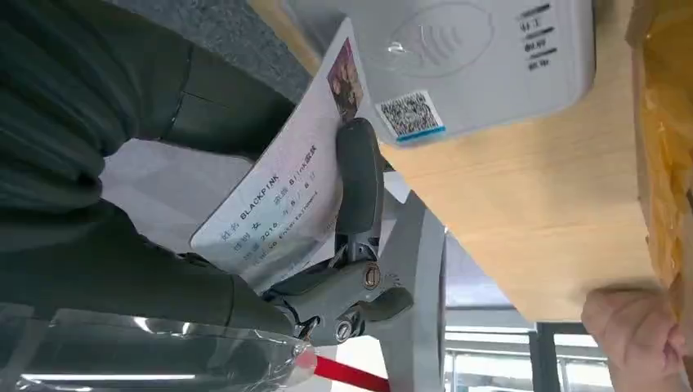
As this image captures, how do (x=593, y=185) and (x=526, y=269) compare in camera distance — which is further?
(x=526, y=269)

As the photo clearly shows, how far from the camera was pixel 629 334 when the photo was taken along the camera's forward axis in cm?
31.3

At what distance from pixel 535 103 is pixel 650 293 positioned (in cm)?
30.8

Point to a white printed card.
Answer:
(283, 203)

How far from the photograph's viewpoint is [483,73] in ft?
0.420

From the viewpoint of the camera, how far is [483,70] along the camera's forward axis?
4.99 inches

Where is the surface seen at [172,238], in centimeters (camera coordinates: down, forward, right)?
(31.7, 282.6, -140.7)

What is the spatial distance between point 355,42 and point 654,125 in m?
0.099

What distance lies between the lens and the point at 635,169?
0.650ft

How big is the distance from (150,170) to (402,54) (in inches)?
83.22

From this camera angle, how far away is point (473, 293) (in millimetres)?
2813

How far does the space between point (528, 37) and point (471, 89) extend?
2.6 centimetres

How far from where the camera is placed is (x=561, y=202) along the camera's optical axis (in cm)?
23.7

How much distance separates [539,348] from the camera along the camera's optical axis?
299.9 cm

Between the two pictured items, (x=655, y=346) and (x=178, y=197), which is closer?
(x=655, y=346)

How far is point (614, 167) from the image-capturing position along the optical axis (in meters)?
0.200

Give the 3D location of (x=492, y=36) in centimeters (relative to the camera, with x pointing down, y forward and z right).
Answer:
(-5.3, 11.5, 4.7)

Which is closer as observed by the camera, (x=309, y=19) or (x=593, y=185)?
(x=309, y=19)
